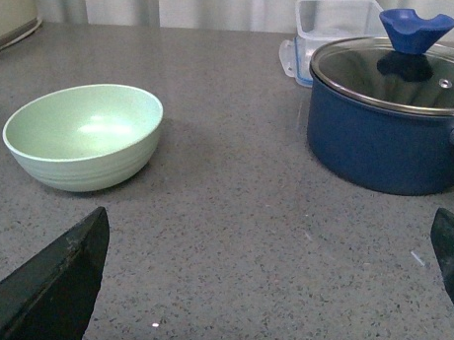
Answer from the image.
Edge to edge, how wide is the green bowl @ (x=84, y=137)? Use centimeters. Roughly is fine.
12 cm
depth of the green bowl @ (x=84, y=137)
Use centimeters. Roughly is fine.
40 cm
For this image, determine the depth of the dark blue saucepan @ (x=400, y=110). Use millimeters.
302 mm
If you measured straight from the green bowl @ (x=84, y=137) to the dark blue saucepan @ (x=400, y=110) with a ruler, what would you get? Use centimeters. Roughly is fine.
30 cm
